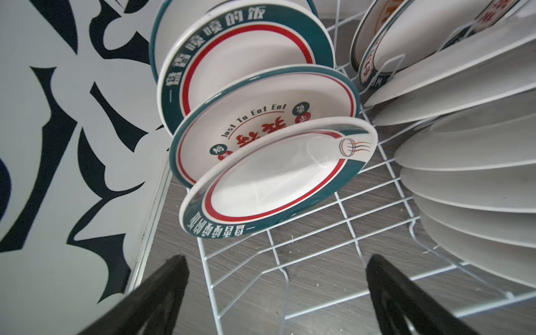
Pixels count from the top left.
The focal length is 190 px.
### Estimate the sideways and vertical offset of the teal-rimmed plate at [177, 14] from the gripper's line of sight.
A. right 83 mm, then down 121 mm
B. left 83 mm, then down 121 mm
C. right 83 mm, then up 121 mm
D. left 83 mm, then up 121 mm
D

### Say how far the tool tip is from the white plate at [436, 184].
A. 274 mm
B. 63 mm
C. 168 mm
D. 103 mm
C

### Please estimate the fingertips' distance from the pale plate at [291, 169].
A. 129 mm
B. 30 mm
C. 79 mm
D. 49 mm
A

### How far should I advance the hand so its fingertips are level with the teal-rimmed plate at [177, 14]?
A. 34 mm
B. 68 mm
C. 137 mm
C

